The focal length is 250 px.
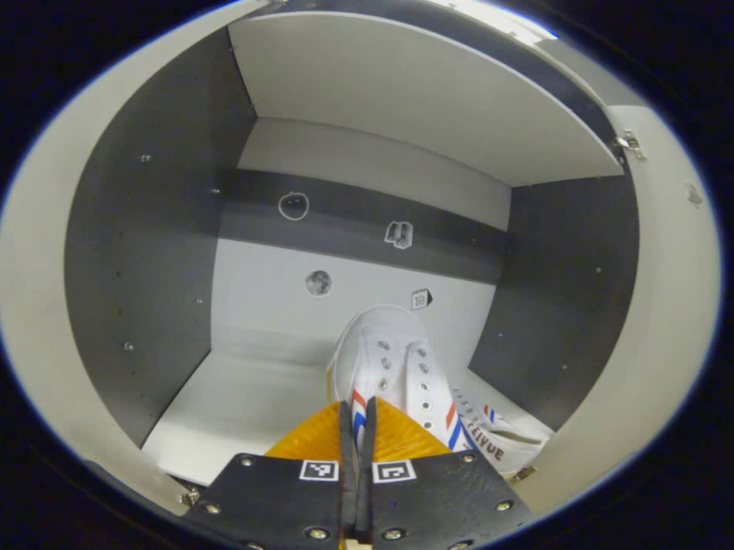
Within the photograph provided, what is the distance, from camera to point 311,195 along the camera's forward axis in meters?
0.23

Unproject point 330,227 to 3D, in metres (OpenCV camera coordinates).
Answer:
(-0.037, -0.056, 0.244)

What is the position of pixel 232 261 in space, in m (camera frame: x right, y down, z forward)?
(-0.137, -0.016, 0.223)

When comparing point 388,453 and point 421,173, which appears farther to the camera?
point 421,173

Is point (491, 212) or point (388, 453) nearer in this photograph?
point (388, 453)

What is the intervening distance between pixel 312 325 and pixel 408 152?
25.2 cm

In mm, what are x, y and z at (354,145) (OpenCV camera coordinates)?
(-12, -158, 229)

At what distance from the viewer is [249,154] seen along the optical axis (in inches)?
7.88

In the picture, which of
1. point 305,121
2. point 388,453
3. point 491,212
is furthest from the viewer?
point 491,212

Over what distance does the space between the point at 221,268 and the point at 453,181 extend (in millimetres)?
293

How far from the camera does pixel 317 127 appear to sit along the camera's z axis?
0.21 metres

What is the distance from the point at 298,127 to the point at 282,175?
0.07 m

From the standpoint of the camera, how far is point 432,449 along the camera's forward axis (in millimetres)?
74

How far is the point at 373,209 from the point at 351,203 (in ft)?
0.08

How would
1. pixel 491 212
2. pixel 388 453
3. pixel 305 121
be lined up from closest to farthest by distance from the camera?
pixel 388 453
pixel 305 121
pixel 491 212

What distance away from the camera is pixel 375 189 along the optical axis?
0.25 m

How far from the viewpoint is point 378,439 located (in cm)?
8.3

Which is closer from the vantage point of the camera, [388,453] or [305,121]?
[388,453]

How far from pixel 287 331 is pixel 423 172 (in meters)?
0.26

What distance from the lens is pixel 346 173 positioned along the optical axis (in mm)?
236

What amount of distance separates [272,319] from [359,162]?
8.54 inches

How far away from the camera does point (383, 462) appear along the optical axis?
6.6 centimetres

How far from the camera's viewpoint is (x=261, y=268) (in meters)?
0.23
